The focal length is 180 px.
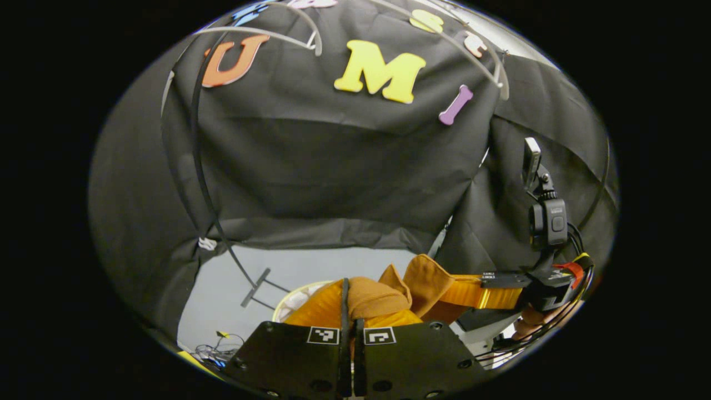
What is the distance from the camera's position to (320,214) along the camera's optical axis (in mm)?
938

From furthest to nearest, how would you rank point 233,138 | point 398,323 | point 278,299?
point 278,299
point 233,138
point 398,323

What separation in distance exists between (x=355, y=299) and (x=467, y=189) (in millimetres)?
1063

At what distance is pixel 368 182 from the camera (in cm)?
85.3

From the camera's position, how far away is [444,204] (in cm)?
97.2

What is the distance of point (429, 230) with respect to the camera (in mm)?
1116

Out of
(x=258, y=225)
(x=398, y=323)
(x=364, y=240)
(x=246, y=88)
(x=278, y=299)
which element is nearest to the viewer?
(x=398, y=323)

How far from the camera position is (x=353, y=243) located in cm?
108.3

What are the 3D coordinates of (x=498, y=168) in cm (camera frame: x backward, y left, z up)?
(-67.8, -74.6, 19.8)

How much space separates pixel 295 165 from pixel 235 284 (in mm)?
749

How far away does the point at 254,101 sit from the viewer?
45.5 cm

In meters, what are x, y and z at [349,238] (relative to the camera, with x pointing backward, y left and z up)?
(-1.070, 0.037, -0.252)

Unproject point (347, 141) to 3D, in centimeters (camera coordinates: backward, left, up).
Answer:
(-66.8, 3.1, 27.6)

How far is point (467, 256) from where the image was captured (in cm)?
80.2

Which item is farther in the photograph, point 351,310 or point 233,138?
point 233,138

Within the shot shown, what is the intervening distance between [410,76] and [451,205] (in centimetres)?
83.5

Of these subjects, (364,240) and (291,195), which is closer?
(291,195)

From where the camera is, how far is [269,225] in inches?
34.93

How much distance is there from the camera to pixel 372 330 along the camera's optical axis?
6.7cm

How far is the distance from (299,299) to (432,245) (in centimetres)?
104.2

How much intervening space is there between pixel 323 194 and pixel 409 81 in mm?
694

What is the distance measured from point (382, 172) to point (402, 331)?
0.81 metres
